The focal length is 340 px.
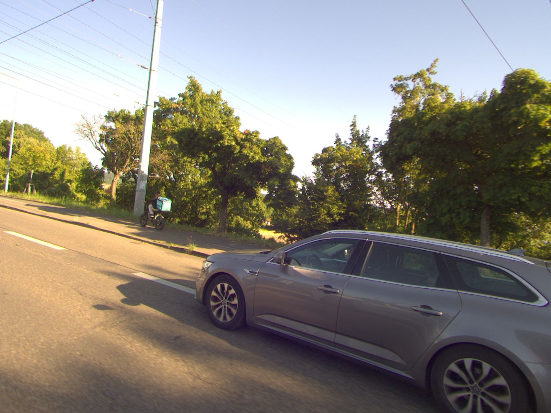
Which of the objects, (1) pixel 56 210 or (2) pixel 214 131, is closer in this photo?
(2) pixel 214 131

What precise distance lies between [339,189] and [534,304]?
55.0 ft

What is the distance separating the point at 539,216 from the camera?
8.72 m

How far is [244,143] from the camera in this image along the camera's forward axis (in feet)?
43.7

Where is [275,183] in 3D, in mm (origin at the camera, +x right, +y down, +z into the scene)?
(10, -820, 12855)

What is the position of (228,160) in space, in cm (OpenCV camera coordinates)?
(-190, -180, 1405)

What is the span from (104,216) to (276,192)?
31.6ft

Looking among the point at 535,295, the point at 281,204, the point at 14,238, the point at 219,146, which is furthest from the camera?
the point at 219,146

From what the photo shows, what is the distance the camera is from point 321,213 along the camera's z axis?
1668 centimetres

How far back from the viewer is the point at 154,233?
13.1 m

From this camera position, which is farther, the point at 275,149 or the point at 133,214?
the point at 133,214

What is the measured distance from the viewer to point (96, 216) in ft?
54.8

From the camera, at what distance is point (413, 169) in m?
12.1

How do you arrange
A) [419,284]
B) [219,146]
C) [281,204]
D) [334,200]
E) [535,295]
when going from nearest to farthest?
[535,295], [419,284], [281,204], [219,146], [334,200]

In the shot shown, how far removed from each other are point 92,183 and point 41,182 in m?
9.34

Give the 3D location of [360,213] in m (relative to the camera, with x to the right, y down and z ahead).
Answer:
(4.22, 0.35, 16.71)

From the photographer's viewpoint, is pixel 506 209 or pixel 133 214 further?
pixel 133 214

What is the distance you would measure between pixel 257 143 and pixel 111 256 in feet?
22.9

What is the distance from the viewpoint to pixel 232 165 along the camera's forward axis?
15222mm

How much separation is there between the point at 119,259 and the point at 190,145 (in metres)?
7.40

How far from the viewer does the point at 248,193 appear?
619 inches

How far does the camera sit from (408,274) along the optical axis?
128 inches

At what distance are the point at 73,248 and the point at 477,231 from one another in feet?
36.8
